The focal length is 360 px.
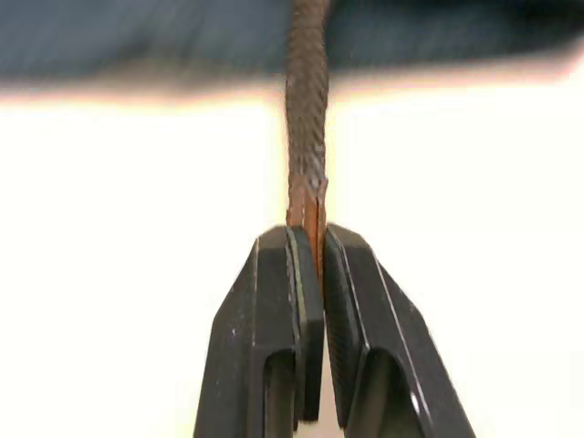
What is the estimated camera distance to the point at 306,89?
108 millimetres

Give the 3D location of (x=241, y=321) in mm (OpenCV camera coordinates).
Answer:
(-9, 18, 64)

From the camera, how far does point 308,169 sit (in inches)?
3.85

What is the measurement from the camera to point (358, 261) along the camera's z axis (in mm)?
72

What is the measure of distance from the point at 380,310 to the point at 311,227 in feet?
0.100

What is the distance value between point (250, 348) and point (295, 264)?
0.019 meters

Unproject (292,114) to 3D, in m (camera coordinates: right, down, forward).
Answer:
(0.000, -0.031, 0.107)

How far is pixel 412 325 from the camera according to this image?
0.063m

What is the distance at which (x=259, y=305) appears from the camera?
6.2 centimetres

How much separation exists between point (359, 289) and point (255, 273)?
2.0 centimetres

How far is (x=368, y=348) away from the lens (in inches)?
2.29

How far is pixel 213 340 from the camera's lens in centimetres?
6.2

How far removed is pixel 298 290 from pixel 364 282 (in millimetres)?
13

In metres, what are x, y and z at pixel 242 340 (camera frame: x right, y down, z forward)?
(-0.009, 0.021, 0.061)

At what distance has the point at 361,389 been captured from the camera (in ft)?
0.204

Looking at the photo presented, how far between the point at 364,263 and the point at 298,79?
0.066 m

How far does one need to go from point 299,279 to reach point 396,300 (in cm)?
1.8

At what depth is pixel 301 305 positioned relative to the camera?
0.205ft
